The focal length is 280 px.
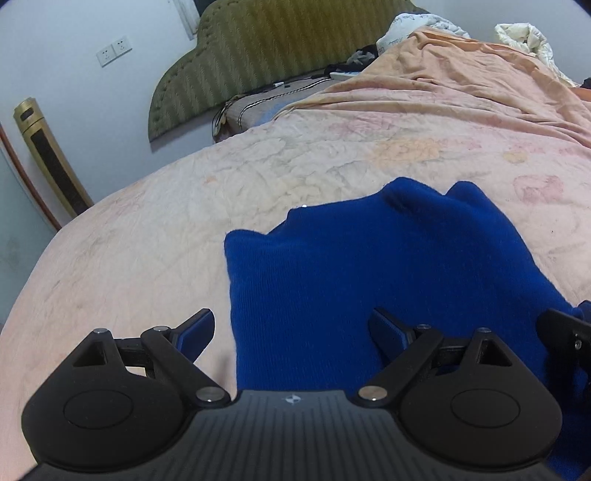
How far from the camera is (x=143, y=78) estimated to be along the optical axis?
0.986 metres

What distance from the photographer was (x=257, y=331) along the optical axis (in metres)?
0.162

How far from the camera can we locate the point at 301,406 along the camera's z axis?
0.056 meters

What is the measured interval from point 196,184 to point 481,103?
499 millimetres

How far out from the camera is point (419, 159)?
295mm

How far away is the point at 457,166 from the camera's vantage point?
0.868ft

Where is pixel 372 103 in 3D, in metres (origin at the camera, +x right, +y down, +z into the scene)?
(0.145, -0.263, 0.442)

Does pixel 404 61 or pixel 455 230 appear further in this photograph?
pixel 404 61

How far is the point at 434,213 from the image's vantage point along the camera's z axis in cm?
18.6

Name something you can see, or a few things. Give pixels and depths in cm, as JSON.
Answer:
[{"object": "garment", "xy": [369, 266], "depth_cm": 18.4}, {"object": "pink bedspread", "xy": [147, 222], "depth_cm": 38.7}]

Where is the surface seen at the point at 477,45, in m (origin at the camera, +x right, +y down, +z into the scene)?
(0.460, -0.501, 0.425)

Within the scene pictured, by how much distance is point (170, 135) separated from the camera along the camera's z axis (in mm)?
1194

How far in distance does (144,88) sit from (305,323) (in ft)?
4.527

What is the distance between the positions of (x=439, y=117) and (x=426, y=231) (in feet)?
0.957

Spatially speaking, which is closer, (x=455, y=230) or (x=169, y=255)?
(x=455, y=230)

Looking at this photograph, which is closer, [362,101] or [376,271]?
[376,271]

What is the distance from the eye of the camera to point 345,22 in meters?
1.175

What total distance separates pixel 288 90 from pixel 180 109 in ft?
1.734
